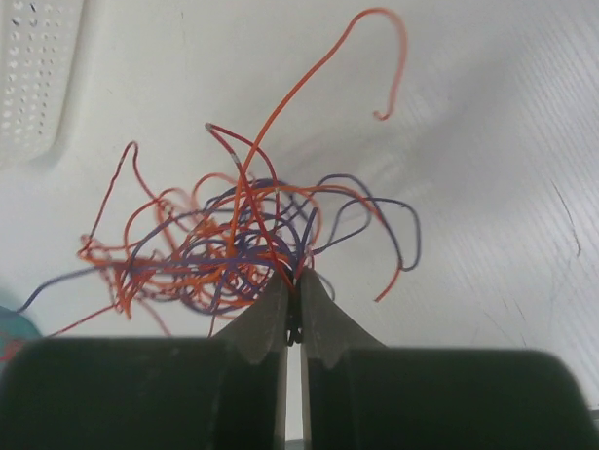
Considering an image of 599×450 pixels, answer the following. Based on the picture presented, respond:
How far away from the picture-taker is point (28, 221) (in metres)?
0.503

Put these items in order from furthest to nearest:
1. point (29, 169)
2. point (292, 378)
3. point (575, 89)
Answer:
point (29, 169)
point (575, 89)
point (292, 378)

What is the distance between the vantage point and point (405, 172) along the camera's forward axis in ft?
0.899

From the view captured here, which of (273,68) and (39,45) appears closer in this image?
(273,68)

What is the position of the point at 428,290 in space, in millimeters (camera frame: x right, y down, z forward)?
(100, 50, 295)

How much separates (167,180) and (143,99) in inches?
3.04

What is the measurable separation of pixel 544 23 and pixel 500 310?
0.611 ft

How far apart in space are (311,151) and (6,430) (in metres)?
0.282

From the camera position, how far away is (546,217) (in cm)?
24.5

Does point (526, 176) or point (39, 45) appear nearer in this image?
point (526, 176)

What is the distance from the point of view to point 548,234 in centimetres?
24.7

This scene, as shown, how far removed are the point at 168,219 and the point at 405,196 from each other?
0.781ft

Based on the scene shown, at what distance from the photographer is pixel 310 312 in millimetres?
95

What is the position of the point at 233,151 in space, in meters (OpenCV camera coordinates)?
(-0.056, -0.064, 0.331)

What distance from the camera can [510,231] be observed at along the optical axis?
0.257 m

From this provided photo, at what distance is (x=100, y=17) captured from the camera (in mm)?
349

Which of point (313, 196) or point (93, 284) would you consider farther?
point (93, 284)

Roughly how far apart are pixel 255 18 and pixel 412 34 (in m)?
0.118

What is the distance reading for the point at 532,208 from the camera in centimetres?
24.7

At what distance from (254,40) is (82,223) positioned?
1.019ft

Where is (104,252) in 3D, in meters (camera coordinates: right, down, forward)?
(-0.232, 0.033, 0.453)

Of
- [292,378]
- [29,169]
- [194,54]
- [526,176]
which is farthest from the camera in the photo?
[29,169]

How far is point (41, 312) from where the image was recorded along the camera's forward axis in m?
0.567
